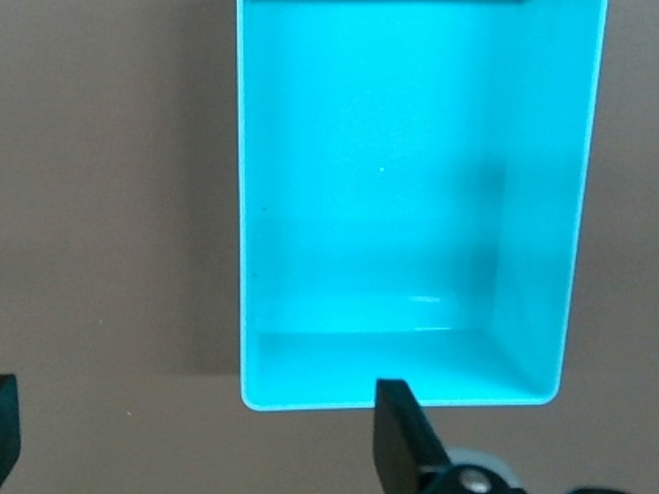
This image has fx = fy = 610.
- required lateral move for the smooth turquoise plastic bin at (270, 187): right
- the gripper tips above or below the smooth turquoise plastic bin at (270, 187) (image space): below
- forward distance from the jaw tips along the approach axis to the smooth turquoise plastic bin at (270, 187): 35 cm
